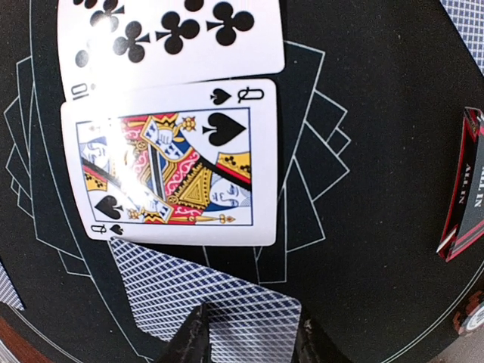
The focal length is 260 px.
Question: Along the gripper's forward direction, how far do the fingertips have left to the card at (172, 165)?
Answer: Looks like 2.0 centimeters.

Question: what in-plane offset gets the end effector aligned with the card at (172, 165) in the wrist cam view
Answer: 2.8 centimeters to the left and 5.6 centimeters up should do it.

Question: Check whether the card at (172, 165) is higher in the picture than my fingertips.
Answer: Yes.

